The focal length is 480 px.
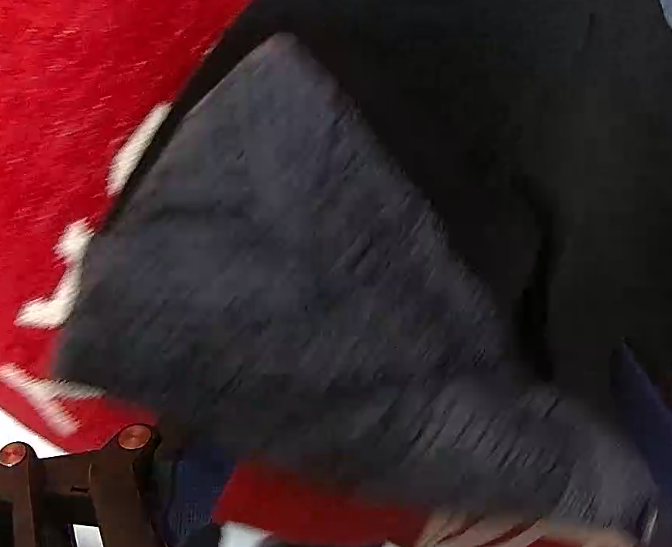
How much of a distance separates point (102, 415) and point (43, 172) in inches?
2.95

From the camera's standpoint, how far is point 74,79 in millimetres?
97

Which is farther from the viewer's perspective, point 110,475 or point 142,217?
point 142,217

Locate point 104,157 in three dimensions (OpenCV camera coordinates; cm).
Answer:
(-5.6, -2.5, 10.2)

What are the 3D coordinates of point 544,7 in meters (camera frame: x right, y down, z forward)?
(0.081, -0.107, 0.158)

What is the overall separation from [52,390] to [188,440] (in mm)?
75

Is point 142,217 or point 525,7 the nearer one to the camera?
point 142,217

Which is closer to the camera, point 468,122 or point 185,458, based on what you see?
point 185,458

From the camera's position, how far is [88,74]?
9.8 cm

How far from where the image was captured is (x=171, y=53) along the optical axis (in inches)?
4.05

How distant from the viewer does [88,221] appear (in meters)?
0.103

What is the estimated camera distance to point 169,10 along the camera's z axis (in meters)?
0.101

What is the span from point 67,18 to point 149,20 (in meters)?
0.023

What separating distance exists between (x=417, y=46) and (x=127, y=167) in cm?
9.5

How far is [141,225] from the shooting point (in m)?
0.092

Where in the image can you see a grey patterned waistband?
(296, 300)

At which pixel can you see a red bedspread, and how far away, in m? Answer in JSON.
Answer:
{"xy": [48, 82], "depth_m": 0.096}

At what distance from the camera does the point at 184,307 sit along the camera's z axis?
0.091m

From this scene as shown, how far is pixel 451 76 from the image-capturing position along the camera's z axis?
14.3 centimetres
